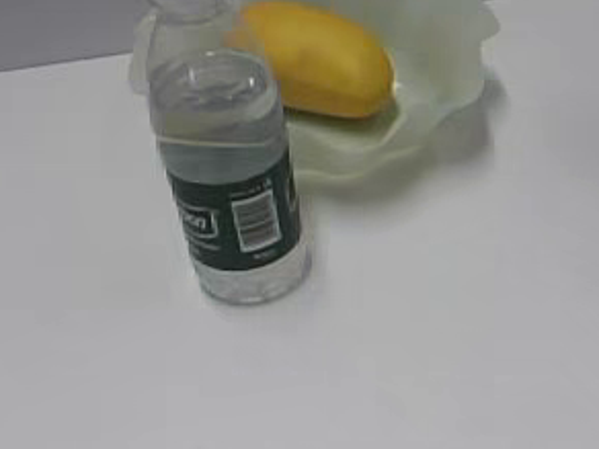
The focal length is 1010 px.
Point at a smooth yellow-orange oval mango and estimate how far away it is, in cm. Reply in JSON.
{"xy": [331, 64], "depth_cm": 58.0}
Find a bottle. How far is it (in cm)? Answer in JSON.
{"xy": [212, 89], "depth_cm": 41.8}
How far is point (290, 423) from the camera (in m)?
0.456
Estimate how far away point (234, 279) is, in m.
0.487
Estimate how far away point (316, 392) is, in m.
0.468
